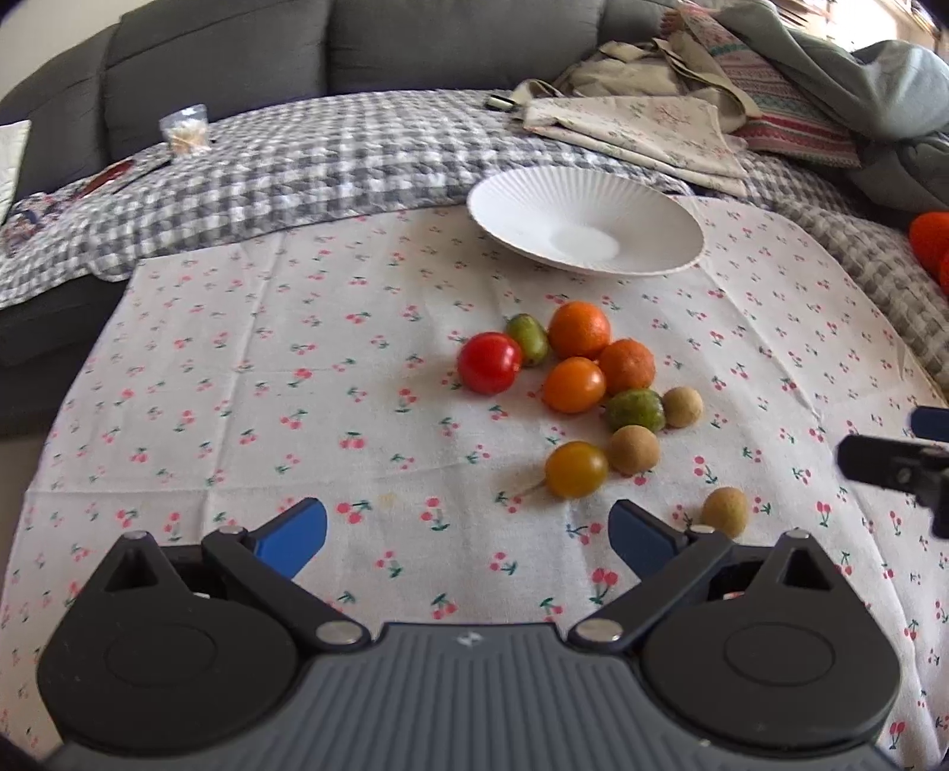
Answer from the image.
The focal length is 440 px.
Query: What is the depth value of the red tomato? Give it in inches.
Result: roughly 10.1 inches
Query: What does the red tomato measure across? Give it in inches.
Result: roughly 1.4 inches
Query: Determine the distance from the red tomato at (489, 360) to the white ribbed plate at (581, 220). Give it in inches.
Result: roughly 9.5 inches
